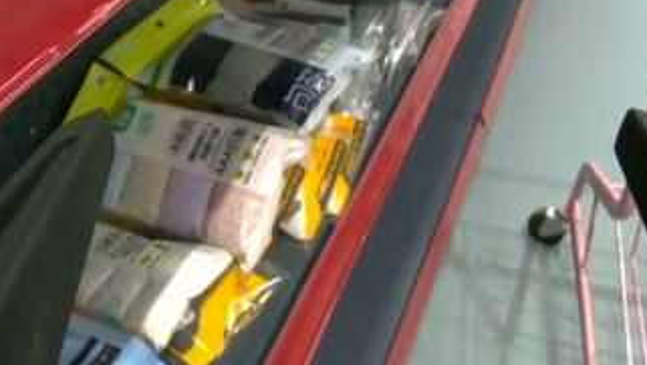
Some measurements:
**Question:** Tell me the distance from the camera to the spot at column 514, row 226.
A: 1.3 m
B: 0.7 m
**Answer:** A: 1.3 m

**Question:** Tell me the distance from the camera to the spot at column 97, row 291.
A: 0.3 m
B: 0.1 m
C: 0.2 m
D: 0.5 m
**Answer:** D: 0.5 m

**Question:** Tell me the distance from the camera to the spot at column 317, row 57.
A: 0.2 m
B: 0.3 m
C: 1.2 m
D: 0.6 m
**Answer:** D: 0.6 m

